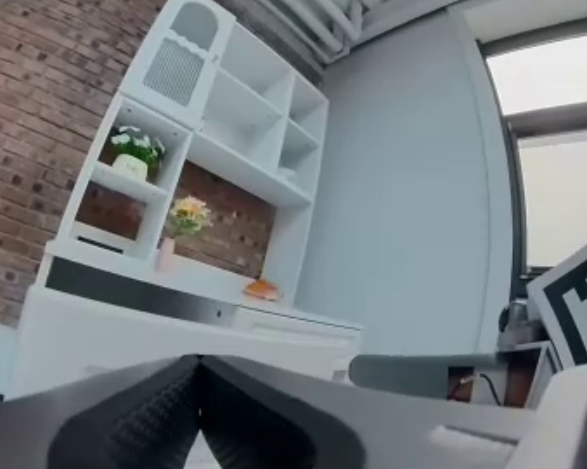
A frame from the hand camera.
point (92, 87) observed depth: 31in
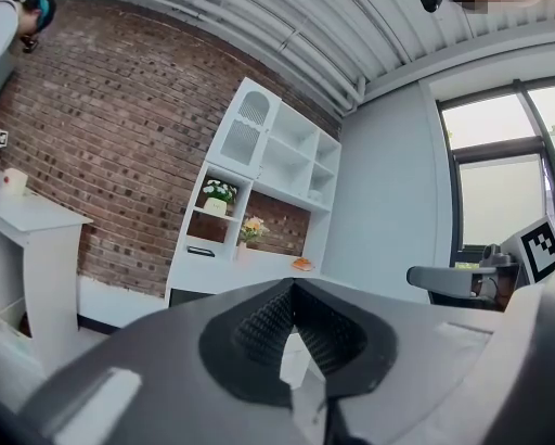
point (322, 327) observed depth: 3in
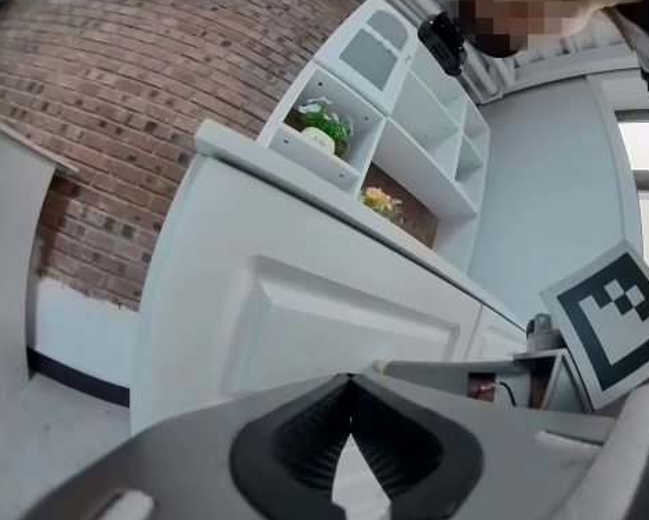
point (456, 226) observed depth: 39in
